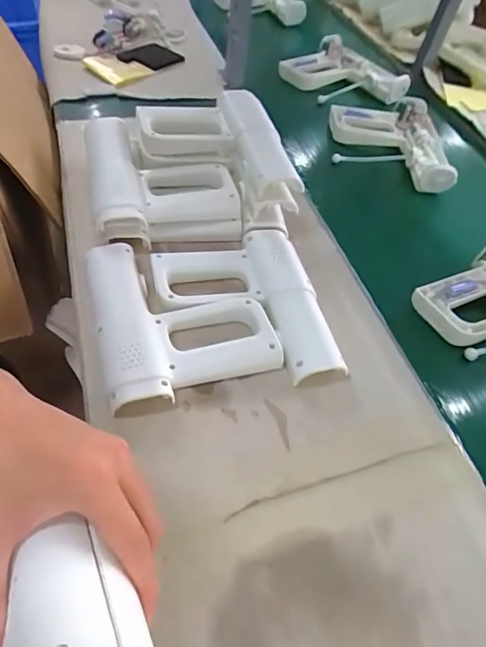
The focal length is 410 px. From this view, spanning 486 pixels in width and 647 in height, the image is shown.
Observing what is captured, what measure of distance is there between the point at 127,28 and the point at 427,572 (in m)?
1.022

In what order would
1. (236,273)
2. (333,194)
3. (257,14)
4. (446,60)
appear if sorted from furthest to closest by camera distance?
(257,14) → (446,60) → (333,194) → (236,273)

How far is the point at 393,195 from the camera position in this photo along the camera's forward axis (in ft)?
2.276

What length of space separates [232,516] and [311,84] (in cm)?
83.3

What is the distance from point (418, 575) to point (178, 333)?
316 mm

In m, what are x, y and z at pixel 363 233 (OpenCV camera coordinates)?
(0.203, -0.151, 0.697)

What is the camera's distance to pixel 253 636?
1.023 ft

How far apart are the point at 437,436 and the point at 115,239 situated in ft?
1.376

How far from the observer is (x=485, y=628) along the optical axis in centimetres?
31.9

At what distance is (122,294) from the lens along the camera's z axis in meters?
0.455

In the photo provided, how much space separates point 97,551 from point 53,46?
3.046ft

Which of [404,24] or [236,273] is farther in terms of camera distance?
[404,24]

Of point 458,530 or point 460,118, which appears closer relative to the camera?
point 458,530

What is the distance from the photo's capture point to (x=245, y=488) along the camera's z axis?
37.3cm

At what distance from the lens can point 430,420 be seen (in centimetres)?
42.0

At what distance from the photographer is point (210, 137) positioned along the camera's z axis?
0.548m

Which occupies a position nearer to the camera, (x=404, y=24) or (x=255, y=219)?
(x=255, y=219)

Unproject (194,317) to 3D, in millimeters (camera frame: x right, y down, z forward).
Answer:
(-54, -6, 460)

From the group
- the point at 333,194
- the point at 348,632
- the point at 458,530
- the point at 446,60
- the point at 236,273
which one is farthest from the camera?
the point at 446,60

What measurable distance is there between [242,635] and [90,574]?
16.9 cm

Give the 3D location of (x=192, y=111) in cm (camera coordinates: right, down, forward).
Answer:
(-7.2, -29.9, 58.4)

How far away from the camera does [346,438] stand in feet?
1.337

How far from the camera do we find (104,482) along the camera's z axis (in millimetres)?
225
